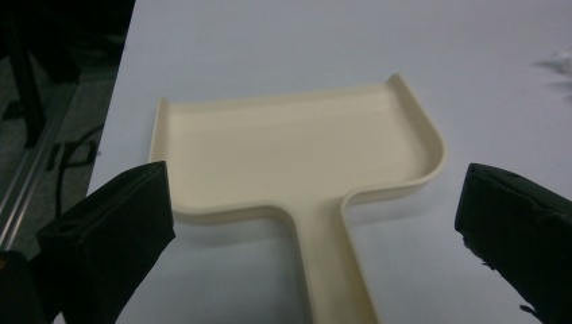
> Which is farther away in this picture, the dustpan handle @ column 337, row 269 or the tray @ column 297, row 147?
tray
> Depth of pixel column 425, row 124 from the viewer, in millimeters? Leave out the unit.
193
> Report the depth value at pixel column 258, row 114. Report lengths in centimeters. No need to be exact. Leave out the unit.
21
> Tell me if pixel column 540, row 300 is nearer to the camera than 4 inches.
Yes
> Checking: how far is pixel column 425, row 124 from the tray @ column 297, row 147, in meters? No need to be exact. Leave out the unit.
0.09
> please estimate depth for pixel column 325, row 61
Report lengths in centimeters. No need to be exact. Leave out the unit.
26
